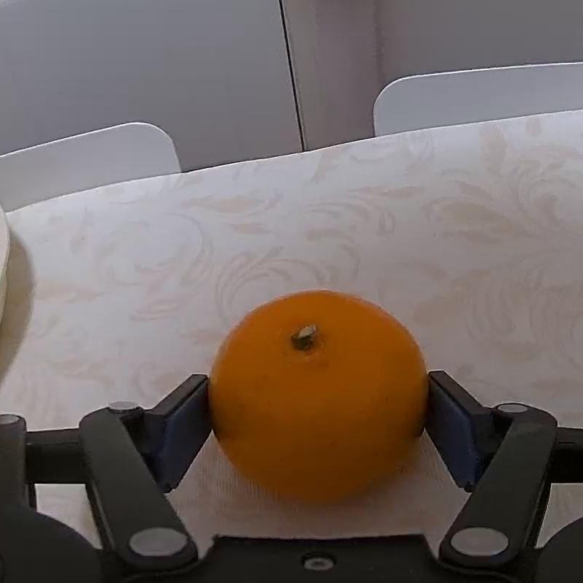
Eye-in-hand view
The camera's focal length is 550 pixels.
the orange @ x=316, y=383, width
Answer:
About 54mm, judging by the image.
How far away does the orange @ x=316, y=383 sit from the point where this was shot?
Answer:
122mm from the camera.
